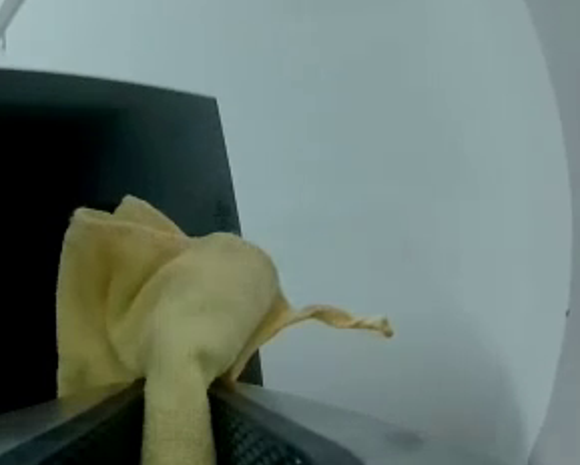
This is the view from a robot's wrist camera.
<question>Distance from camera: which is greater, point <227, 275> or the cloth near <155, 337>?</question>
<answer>Farther: point <227, 275></answer>
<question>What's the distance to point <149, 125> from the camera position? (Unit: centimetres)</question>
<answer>Somewhere near 14.3 cm.</answer>
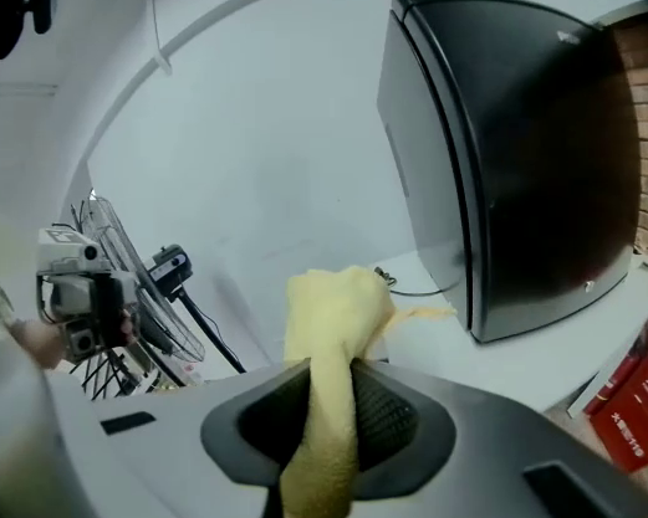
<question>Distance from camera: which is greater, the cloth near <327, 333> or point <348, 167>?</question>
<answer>Farther: point <348, 167></answer>
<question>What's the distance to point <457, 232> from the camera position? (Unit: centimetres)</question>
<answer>Somewhere near 22.5 cm.</answer>
